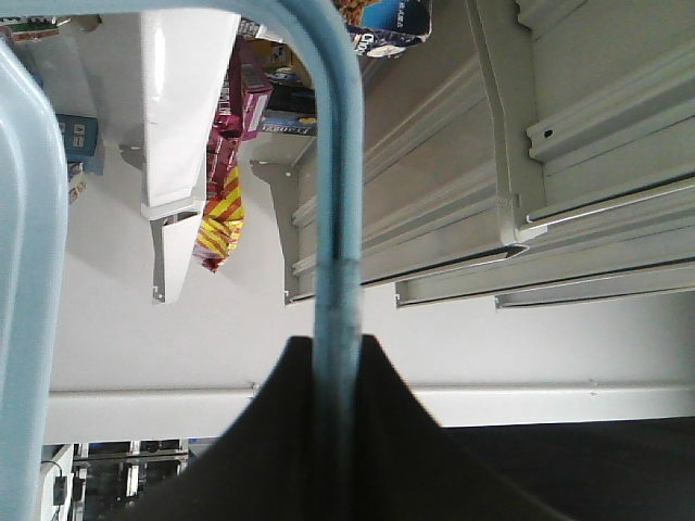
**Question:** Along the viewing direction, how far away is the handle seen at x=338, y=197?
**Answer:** 10.5 centimeters

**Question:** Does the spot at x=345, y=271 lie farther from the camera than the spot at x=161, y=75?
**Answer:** no

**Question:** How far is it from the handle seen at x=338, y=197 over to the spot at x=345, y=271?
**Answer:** 1.5 centimeters

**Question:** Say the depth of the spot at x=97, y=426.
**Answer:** 124.3 centimeters

